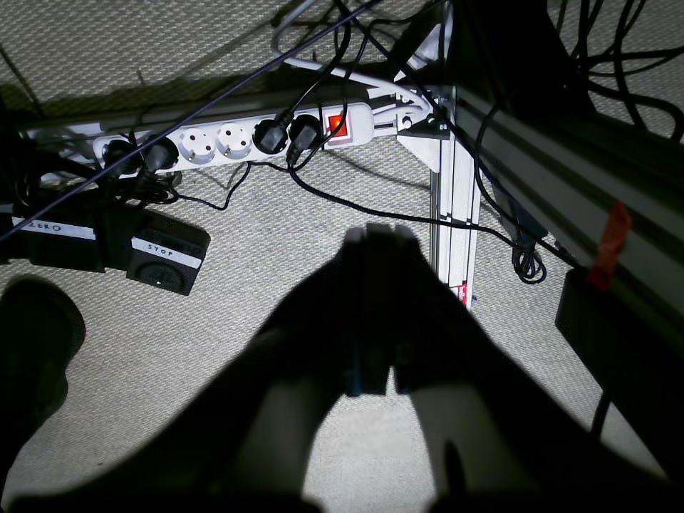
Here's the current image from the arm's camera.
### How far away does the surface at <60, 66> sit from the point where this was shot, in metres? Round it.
0.46 m

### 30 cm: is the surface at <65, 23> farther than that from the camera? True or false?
true

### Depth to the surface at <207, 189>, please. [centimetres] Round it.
51 cm

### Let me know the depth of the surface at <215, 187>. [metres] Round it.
0.51 m

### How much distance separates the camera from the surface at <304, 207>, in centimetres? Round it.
52 cm

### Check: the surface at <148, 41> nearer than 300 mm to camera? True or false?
false

